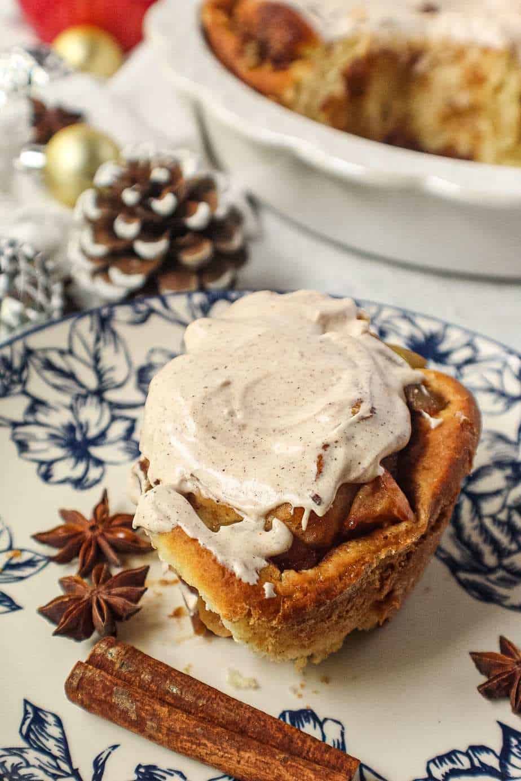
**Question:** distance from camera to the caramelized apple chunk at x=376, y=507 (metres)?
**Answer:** The depth is 0.294 metres.

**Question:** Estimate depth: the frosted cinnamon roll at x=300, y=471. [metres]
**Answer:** 0.289 metres, roughly.

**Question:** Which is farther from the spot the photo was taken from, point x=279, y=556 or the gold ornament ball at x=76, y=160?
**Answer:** It would be the gold ornament ball at x=76, y=160.

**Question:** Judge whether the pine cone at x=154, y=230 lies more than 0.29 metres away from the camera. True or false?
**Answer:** True

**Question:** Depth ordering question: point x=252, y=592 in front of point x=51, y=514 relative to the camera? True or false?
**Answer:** True

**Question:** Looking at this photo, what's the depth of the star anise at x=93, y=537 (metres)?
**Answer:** About 0.325 metres.

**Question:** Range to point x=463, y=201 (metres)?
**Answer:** It's roughly 0.415 metres from the lens.

